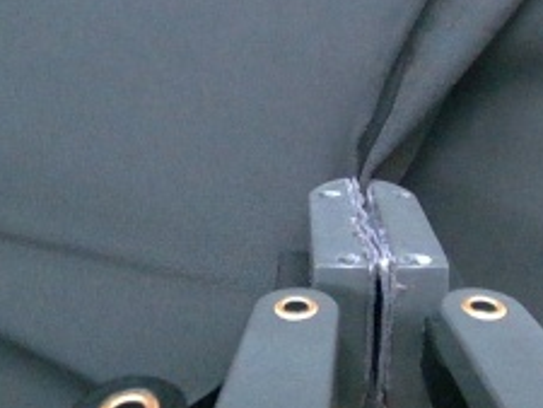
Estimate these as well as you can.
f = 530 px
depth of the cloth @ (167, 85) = 7 in
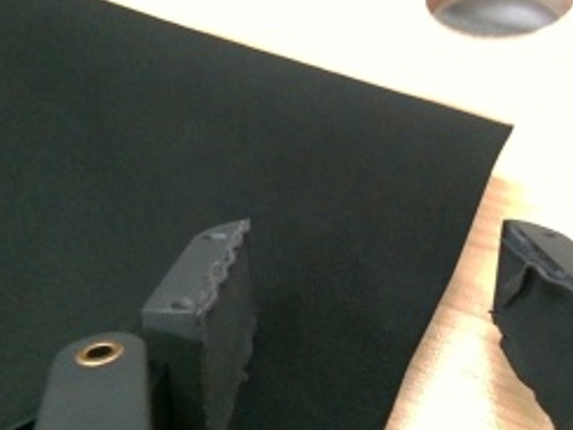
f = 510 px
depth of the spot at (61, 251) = 6 in
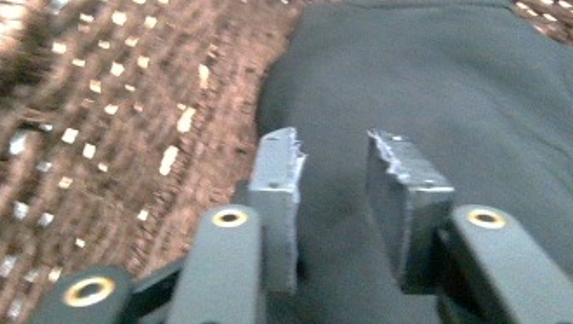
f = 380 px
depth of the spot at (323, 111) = 6 in
